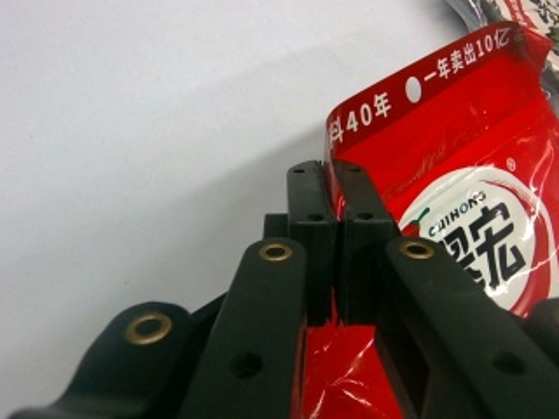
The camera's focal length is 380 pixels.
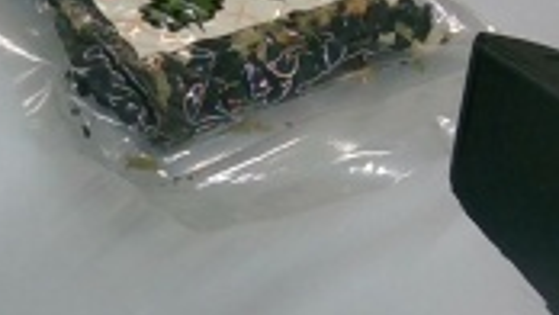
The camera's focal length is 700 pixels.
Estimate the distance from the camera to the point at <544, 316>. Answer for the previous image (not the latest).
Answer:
Around 0.059 metres.
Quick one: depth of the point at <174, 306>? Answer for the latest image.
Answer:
Looks like 0.195 metres.
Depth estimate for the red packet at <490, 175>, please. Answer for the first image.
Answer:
Somewhere near 0.137 metres.
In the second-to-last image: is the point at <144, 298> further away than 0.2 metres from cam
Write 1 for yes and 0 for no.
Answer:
0
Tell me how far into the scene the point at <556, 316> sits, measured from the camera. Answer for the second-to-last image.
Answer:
Looks like 0.059 metres.
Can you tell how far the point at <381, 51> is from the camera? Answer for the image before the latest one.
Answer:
Close to 0.197 metres.
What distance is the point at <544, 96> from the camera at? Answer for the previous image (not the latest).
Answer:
The point at <544, 96> sits about 0.149 metres away.
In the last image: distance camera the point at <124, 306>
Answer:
Roughly 0.191 metres from the viewpoint.
